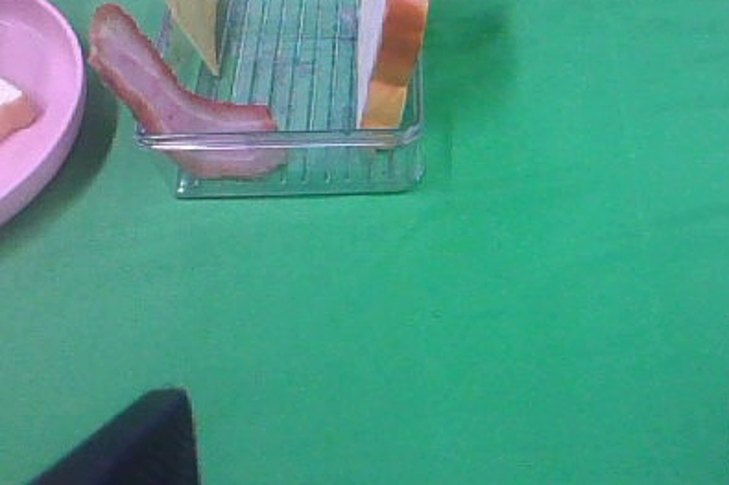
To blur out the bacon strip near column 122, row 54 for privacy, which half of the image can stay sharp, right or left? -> right
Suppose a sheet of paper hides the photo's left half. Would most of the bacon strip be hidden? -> yes
